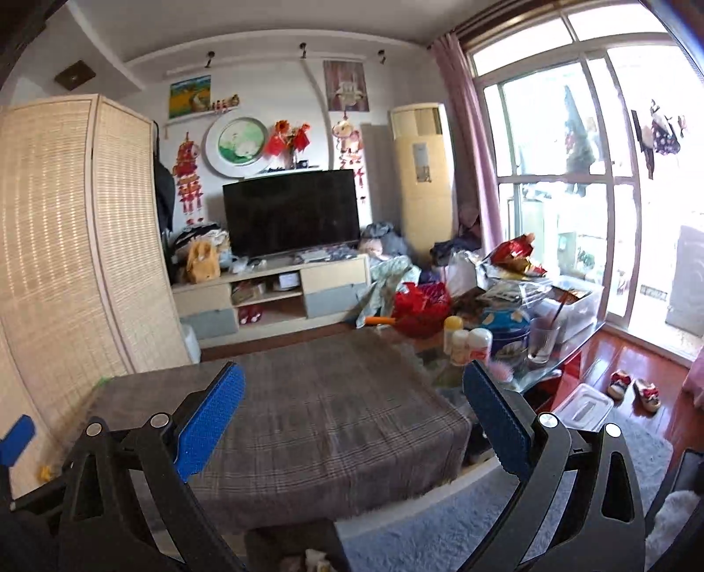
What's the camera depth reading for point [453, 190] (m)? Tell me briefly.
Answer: 1.92 m from the camera.
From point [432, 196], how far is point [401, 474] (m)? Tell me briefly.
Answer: Roughly 1.98 m in a straight line.
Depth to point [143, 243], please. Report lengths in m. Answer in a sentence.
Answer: Point [143, 243] sits about 0.96 m away.
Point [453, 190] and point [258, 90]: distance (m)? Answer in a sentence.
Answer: My estimate is 1.88 m.
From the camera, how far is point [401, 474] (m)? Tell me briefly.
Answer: Around 0.40 m.
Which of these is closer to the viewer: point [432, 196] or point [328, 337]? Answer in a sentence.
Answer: Point [328, 337] is in front.
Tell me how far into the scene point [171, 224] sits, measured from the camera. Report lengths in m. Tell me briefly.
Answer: 1.79 m or so.
